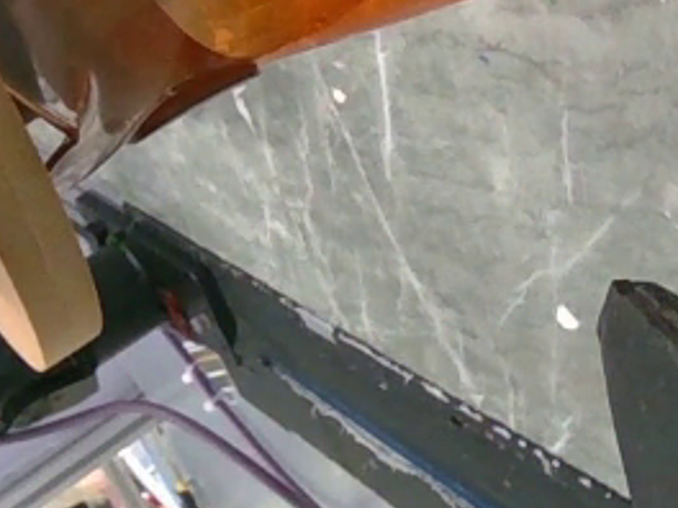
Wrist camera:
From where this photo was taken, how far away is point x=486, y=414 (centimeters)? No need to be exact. The distance from the camera to point x=486, y=414 is 43 cm.
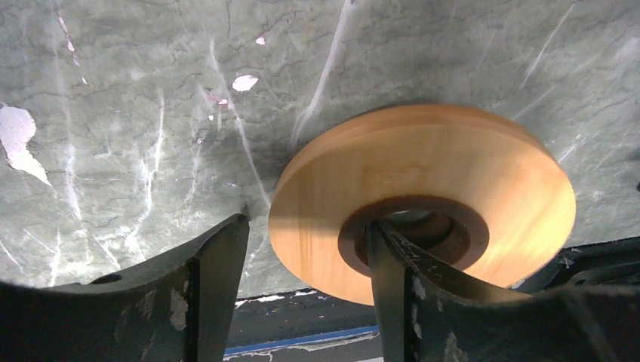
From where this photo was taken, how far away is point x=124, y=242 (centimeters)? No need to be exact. The distance from the camera to point x=124, y=242 is 15 cm.
